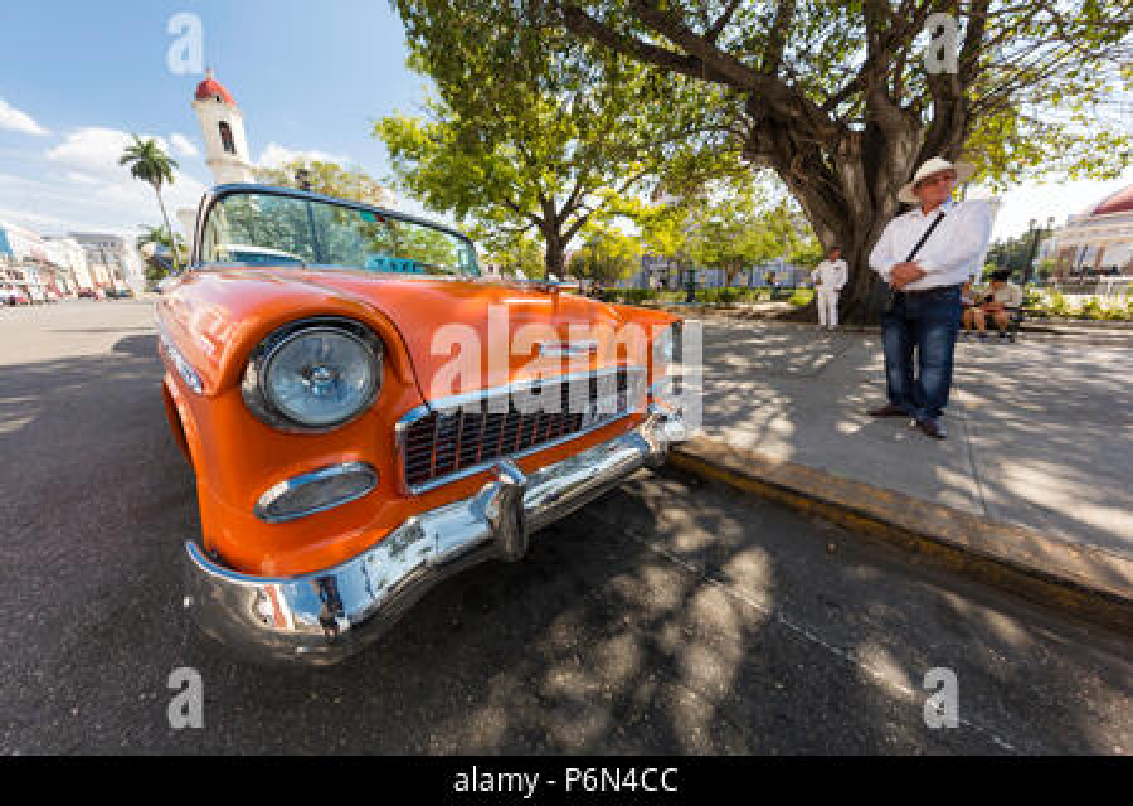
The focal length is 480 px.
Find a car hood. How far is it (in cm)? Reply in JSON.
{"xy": [416, 318], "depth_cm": 181.4}
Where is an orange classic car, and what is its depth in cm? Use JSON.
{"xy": [383, 414], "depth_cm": 169.5}
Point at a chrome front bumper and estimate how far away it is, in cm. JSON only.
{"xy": [411, 557], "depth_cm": 164.0}
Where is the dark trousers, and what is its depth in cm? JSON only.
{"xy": [920, 348], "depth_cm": 358.6}
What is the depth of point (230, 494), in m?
1.544
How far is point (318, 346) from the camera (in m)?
1.572
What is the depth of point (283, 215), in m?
2.773
